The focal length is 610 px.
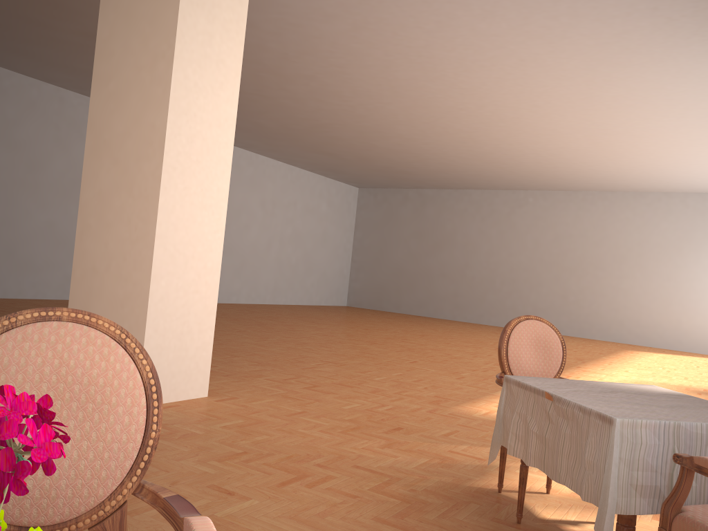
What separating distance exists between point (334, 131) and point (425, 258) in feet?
24.2

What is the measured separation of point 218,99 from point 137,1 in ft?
2.90

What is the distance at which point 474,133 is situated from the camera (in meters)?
11.7

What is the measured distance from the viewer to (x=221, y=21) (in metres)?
4.53

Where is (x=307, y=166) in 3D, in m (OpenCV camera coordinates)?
(-1.33, -3.03, 17.53)

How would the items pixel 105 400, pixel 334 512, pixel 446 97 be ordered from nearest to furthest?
pixel 105 400, pixel 334 512, pixel 446 97

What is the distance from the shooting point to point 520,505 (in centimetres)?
279

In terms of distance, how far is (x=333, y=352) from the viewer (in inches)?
323

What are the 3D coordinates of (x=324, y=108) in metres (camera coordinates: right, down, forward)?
(-0.53, -2.98, 11.12)

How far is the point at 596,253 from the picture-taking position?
16558 millimetres

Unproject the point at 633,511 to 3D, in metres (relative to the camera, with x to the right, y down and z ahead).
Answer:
(0.90, 0.77, 1.97)

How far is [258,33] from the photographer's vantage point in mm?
7835

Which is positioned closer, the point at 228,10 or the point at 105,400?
the point at 105,400

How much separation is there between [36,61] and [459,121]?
7183mm

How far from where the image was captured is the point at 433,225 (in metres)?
19.2

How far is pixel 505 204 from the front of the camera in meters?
18.0

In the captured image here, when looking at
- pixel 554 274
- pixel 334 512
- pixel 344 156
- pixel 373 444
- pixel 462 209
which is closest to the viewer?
pixel 334 512

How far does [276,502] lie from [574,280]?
15.5 m

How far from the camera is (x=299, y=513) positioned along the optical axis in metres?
2.65

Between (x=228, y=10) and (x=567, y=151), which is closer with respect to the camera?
(x=228, y=10)

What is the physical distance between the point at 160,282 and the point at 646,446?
3.27m

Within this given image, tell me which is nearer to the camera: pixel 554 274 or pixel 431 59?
pixel 431 59

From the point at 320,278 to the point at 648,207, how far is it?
9.51 metres
